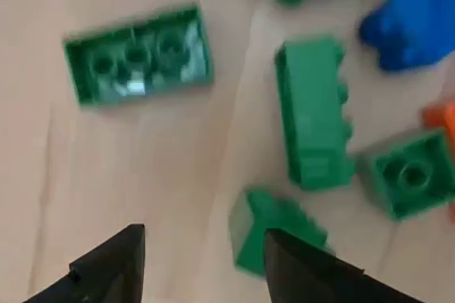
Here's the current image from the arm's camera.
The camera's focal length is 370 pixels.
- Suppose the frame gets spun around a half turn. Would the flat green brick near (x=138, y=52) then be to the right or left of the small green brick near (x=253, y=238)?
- right
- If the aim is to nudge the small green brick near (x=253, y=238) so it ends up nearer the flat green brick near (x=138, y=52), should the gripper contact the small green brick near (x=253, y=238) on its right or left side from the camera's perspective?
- right
